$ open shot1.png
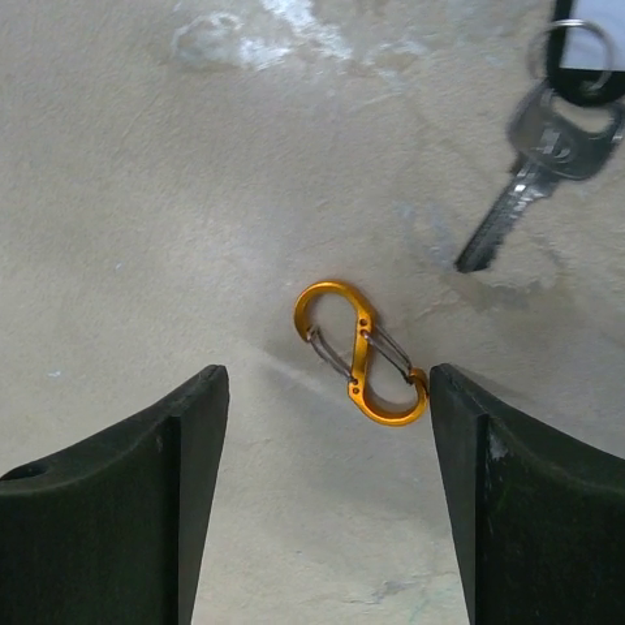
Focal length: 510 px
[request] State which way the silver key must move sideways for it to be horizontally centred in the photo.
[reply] Left.
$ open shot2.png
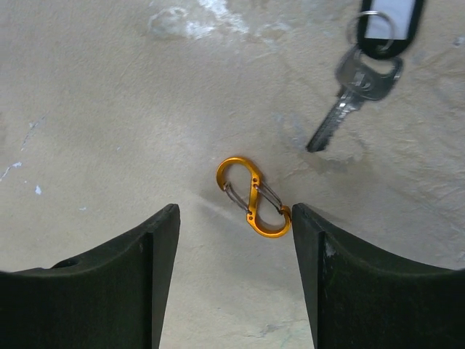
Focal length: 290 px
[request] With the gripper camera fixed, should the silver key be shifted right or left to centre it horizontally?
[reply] Left.
